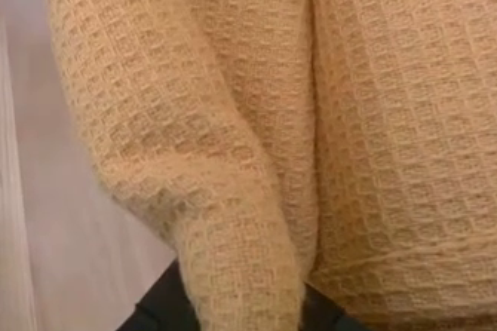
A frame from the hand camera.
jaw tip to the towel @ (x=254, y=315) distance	3.8cm
